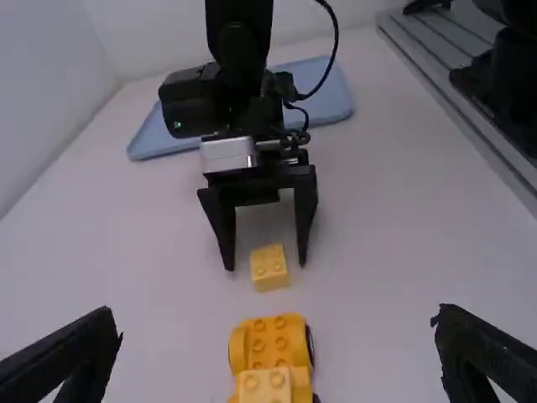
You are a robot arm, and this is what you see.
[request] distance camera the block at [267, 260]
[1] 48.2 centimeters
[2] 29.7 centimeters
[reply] [2] 29.7 centimeters
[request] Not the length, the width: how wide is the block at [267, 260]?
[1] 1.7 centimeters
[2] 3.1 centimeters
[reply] [2] 3.1 centimeters
